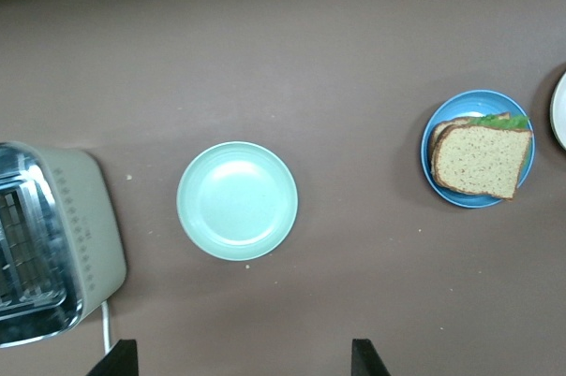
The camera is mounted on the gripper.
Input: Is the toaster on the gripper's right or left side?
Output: left
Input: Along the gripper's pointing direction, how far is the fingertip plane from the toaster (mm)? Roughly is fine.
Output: 279
